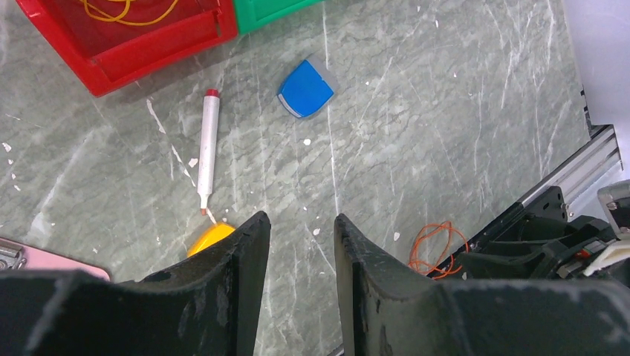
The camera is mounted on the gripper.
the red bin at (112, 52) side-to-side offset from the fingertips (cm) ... left by 13.3
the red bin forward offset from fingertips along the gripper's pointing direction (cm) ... 12.3
